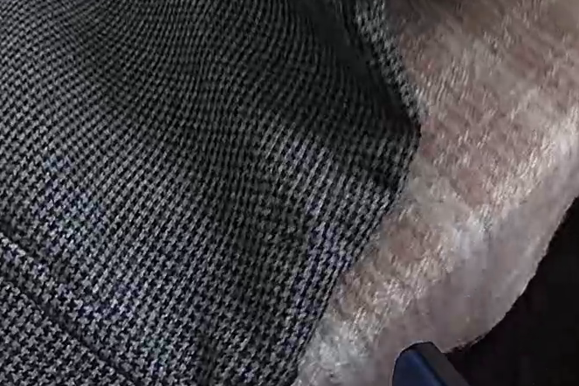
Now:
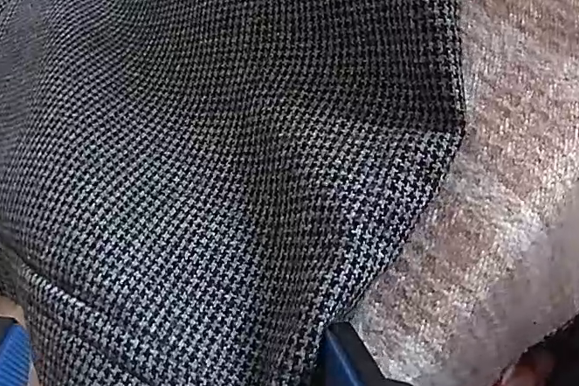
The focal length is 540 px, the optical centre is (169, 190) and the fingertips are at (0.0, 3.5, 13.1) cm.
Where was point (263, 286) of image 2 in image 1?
[207, 258]
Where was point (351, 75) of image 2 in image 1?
[316, 64]
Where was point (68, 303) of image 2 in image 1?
[8, 248]
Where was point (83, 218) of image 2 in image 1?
[34, 160]
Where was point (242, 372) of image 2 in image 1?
[182, 346]
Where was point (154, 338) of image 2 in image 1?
[96, 299]
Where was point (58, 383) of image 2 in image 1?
out of view
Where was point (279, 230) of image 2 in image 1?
[228, 206]
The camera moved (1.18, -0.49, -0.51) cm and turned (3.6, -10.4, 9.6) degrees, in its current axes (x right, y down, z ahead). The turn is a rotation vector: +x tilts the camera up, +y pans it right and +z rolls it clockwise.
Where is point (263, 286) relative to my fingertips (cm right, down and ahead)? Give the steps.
Match in image 1: (207, 258)
Lens distortion: small
Corrected for the turn = (207, 258) rotated by (-3.6, 10.4, -9.6) degrees = (323, 279)
Parallax in x = 323 - 263 = 60 px
Pixels from centre = 323 - 169 = 154 px
Depth = (focal length * move right - pixels from centre * move ahead) / parallax = (540 * 1.18 - 154 * (-0.51)) / 60 = (637.2 - (-78.54)) / 60 = 715.74 / 60 = 11.9 cm
Right of the camera = (x - centre x) * depth / focal length = (263 - 169) * 11.9 / 540 = 2.1 cm
Down from the camera = (y - centre y) * depth / focal length = (286 - 190) * 11.9 / 540 = 2.1 cm
From the fingertips = (right, down, depth) - fingertips = (2.1, 2.1, 11.9) - (0.0, 3.5, 13.1) = (2.1, -1.4, -1.2) cm
Would the fingertips close on that exact spot? maybe
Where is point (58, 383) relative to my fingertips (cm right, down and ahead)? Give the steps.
Match in image 1: out of view, so can't triangulate
Depth ≈ 12.9 cm
Right of the camera ≈ -2.8 cm
Down from the camera ≈ 4.9 cm
From the fingertips = (right, down, depth) - fingertips = (-2.8, 4.9, 12.9) - (0.0, 3.5, 13.1) = (-2.8, 1.4, -0.2) cm
Would the fingertips close on that exact spot? maybe
